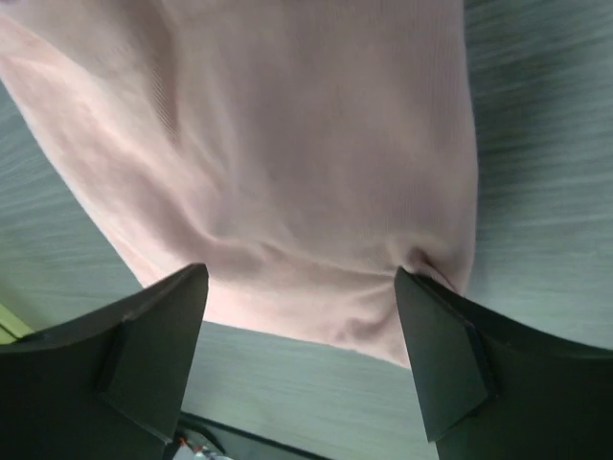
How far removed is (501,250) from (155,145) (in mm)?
136

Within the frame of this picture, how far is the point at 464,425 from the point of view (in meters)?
0.090

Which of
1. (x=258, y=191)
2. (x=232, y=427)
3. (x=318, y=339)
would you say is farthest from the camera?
(x=232, y=427)

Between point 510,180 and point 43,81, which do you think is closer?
point 510,180

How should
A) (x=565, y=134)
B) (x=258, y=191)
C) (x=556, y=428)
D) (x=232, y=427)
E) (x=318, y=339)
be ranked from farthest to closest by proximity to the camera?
(x=232, y=427), (x=318, y=339), (x=258, y=191), (x=565, y=134), (x=556, y=428)

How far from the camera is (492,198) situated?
119 millimetres

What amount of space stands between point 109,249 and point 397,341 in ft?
0.658

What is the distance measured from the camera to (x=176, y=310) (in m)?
0.117

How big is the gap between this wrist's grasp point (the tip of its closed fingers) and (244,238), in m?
0.028

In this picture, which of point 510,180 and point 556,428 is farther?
point 510,180

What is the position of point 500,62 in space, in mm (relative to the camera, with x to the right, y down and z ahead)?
(49, -42, 94)

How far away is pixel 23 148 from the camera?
21.5 cm

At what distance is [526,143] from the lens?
10.4 centimetres

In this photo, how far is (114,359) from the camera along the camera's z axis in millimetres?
80

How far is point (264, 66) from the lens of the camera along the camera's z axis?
0.113m

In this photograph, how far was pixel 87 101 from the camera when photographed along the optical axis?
15.1 cm

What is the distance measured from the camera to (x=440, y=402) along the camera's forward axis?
10.5 cm

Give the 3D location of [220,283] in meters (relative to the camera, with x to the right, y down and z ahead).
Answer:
(-0.041, 0.025, 0.176)

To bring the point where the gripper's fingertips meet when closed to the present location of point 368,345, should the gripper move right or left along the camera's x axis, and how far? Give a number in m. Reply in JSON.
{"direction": "right", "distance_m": 0.031}

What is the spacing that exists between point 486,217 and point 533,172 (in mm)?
21

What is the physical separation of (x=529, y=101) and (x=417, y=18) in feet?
0.119

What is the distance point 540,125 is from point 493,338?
0.196 ft

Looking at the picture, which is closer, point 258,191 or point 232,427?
point 258,191

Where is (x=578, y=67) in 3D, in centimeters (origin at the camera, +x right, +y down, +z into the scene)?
(6.4, -3.8, 8.8)

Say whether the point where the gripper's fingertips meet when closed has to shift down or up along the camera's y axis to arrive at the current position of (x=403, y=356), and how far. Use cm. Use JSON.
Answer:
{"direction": "down", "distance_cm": 4.0}

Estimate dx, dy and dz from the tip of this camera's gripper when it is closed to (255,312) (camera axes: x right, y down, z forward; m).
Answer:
(-0.024, 0.024, 0.039)

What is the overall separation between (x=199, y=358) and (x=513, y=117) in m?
0.304
